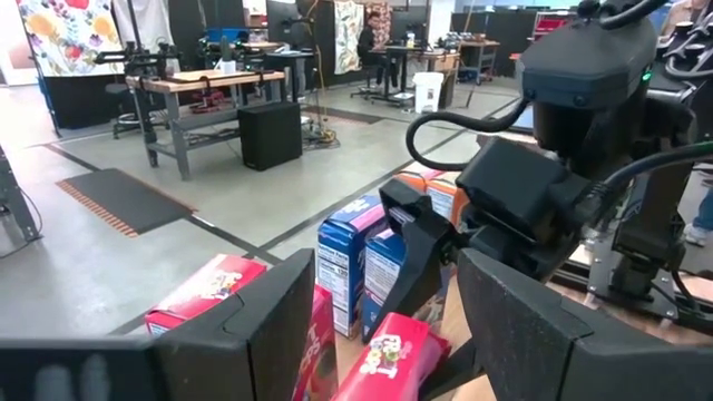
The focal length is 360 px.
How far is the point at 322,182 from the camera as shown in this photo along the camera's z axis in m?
3.367

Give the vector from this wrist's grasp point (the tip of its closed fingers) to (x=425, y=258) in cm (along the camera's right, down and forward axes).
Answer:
(3.1, 1.6, 11.6)

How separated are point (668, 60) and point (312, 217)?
2.496m

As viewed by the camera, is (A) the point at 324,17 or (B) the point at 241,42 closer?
(B) the point at 241,42

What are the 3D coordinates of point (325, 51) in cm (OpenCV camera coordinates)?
(-51.4, -236.8, 562.1)

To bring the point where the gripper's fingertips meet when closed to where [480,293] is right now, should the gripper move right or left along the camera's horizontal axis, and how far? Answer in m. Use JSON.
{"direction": "right", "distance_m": 0.020}

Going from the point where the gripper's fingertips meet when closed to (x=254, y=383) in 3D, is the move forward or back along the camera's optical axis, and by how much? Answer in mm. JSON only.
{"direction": "back", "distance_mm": 49}

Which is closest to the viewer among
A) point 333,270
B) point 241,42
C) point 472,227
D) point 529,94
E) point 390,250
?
point 529,94

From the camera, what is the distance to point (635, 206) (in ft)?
1.797

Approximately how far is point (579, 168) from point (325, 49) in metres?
5.918

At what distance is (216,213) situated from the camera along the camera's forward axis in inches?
108.86

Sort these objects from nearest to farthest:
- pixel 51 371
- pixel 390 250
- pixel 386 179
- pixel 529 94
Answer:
pixel 51 371
pixel 529 94
pixel 390 250
pixel 386 179

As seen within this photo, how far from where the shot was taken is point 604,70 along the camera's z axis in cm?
17.3

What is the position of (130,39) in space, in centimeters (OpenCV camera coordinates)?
(-241.7, -173.8, 378.7)

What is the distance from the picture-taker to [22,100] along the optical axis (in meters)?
4.883

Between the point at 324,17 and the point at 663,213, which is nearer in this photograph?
the point at 663,213

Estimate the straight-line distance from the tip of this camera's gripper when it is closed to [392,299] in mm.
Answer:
123

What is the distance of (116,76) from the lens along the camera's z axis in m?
4.474

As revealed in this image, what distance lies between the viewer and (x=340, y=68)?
5.665m

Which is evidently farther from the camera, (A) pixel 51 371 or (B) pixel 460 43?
(B) pixel 460 43

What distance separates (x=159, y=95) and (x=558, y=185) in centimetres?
448.5

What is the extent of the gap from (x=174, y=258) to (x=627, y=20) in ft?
7.914

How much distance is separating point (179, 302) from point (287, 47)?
5058 mm

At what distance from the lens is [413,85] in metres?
6.060

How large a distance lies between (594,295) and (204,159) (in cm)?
386.1

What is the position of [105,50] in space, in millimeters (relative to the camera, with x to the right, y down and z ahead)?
(-2890, -1742, 4069)

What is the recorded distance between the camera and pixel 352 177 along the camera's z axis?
3.465m
